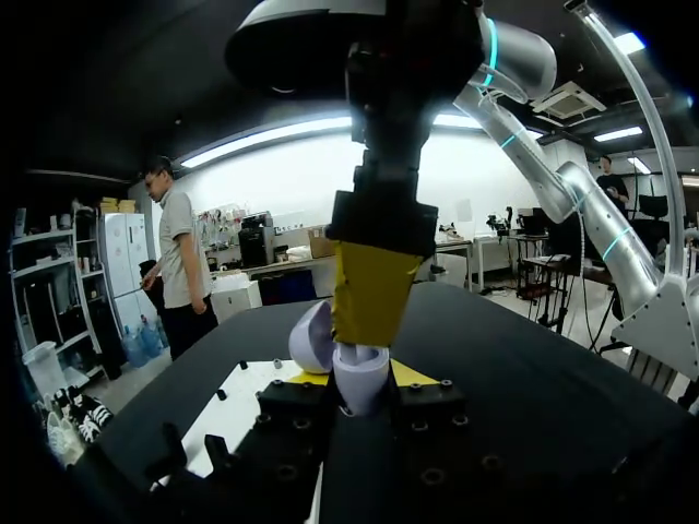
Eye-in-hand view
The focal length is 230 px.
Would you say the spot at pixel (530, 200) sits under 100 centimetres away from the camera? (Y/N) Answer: N
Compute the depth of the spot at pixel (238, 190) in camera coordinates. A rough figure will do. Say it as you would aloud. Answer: two hundred eighty-seven centimetres
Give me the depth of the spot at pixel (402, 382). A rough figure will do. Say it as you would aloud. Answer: nine centimetres
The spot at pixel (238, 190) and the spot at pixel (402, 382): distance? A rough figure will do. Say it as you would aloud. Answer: three hundred sixty centimetres
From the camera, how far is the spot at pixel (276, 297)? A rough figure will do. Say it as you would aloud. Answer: two hundred seventy-one centimetres
